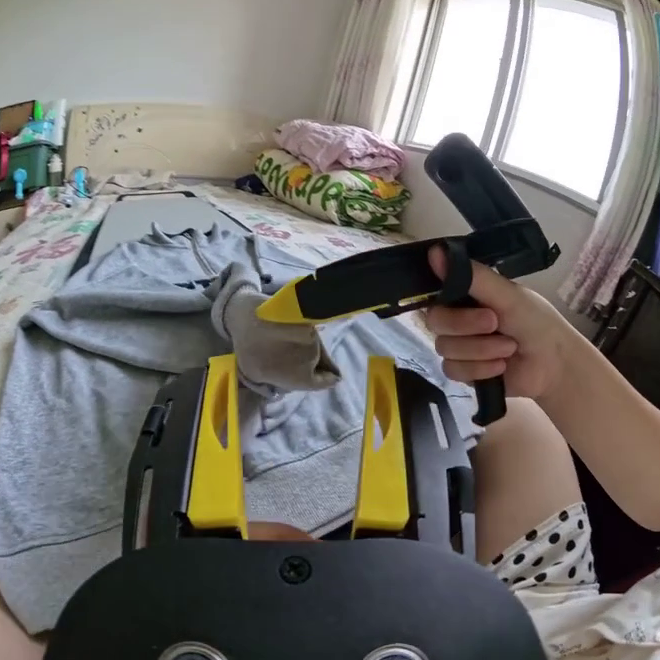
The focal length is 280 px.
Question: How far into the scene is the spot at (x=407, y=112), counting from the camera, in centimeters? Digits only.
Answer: 196

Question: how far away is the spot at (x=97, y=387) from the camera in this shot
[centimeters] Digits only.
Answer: 28

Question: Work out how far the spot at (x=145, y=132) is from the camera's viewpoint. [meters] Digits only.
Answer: 1.70

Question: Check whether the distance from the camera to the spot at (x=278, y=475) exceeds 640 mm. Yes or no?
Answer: no

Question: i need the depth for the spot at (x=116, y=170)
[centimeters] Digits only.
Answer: 168

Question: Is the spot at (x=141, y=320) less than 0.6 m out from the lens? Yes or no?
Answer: yes

